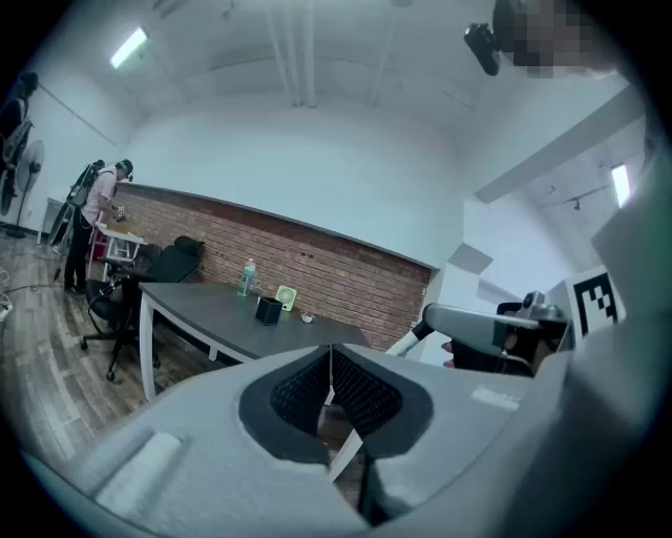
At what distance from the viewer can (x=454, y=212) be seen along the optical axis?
1.210 meters

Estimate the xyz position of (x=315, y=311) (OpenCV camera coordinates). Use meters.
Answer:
(-0.170, 0.373, 1.290)

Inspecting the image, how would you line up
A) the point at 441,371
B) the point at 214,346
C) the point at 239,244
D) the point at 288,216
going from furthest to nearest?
the point at 239,244 → the point at 288,216 → the point at 214,346 → the point at 441,371

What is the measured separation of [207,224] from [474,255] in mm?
2522

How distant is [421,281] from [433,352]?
633 mm

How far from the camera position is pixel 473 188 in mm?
1116

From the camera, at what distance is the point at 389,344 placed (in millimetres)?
1286

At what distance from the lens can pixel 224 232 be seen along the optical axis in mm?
1332

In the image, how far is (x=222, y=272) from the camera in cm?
129.2

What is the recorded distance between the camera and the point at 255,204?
1225 millimetres

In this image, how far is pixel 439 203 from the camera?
129.0 cm

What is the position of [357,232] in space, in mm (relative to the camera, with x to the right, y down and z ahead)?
(171, -271, 1225)

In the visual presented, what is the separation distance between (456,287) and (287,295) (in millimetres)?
1396

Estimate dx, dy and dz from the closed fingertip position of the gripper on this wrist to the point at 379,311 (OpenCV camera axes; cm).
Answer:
(36.9, 33.1, 120.1)

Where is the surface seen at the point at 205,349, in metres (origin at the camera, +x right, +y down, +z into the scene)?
(-1.282, 0.811, 1.190)

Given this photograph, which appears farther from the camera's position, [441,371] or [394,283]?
[394,283]

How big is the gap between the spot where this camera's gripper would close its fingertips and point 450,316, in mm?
97

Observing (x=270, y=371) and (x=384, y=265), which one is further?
(x=384, y=265)

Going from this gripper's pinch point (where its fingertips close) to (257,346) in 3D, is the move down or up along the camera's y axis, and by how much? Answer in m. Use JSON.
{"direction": "down", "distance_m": 0.245}

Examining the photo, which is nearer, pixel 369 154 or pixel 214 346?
pixel 214 346

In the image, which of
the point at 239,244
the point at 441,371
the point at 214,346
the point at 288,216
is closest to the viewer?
the point at 441,371

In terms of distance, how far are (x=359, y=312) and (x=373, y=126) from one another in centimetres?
191.2

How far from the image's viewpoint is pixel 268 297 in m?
0.792

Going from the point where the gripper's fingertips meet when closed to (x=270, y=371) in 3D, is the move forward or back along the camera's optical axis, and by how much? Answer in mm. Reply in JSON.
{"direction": "back", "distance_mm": 39}

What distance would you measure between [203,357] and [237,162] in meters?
1.945

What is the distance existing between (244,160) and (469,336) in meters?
1.912

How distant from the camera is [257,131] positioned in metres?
1.308
